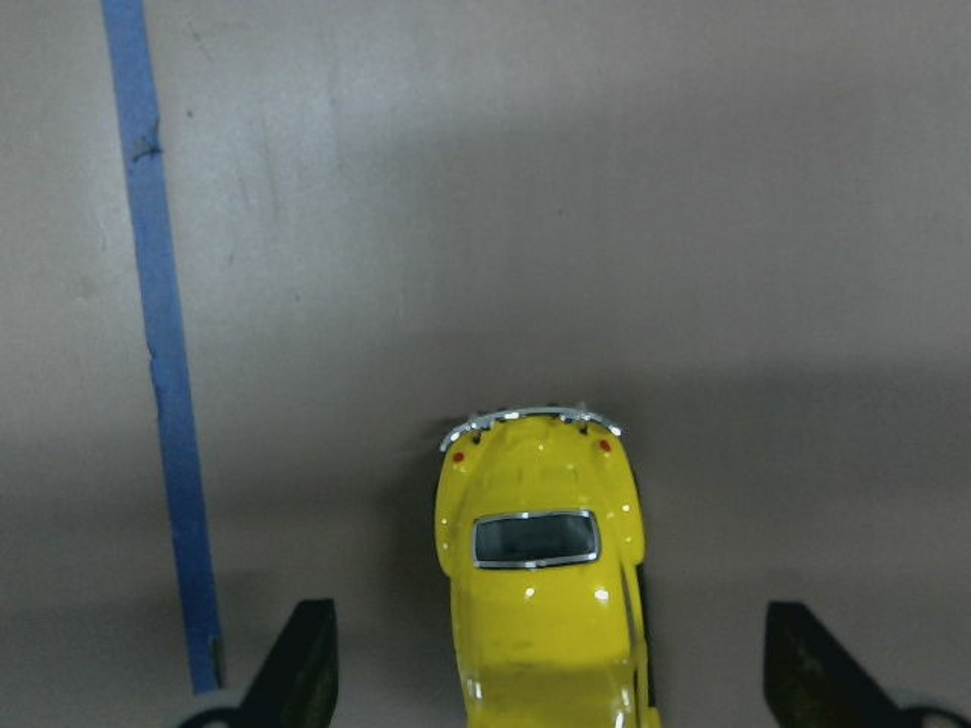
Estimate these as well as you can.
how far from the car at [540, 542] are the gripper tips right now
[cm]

About 2.8 centimetres from the car at [540, 542].

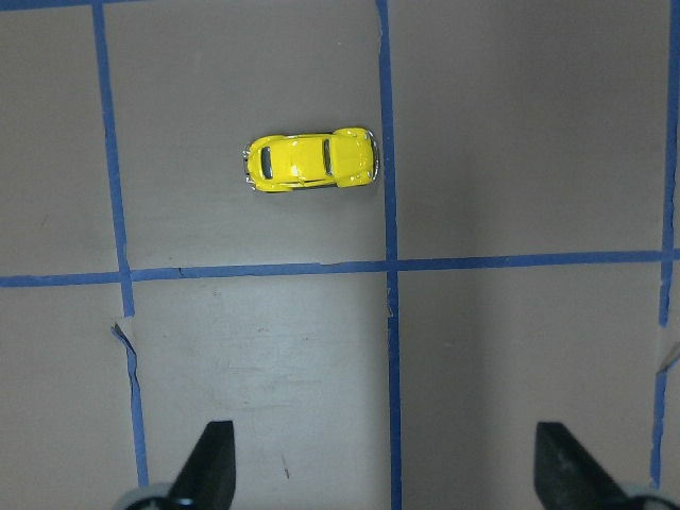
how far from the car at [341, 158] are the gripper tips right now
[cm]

About 28.3 centimetres from the car at [341, 158].

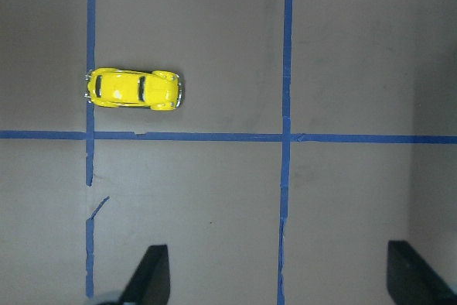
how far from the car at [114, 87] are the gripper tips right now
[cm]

About 33.1 centimetres from the car at [114, 87].

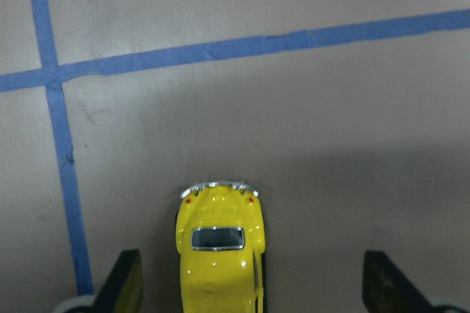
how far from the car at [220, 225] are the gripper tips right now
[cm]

About 2.8 centimetres from the car at [220, 225].

